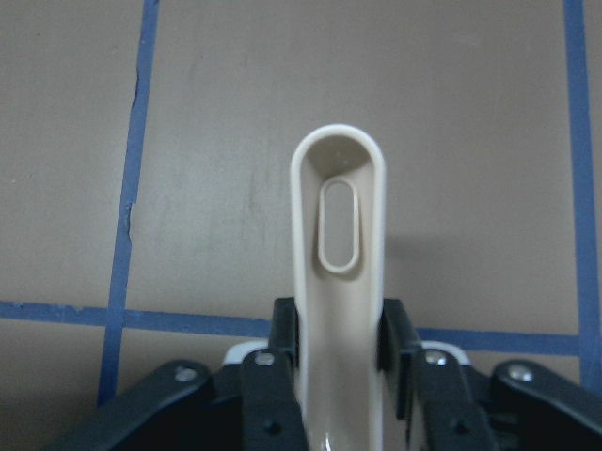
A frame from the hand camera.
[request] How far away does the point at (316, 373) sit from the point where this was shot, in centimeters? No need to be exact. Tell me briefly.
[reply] Depth: 16 cm.
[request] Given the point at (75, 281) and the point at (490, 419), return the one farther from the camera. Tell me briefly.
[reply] Farther: the point at (75, 281)
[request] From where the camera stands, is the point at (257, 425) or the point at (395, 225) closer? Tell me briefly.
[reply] The point at (257, 425), by the look of it.
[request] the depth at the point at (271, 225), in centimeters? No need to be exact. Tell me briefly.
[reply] 24 cm or so.
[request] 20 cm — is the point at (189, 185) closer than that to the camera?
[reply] No
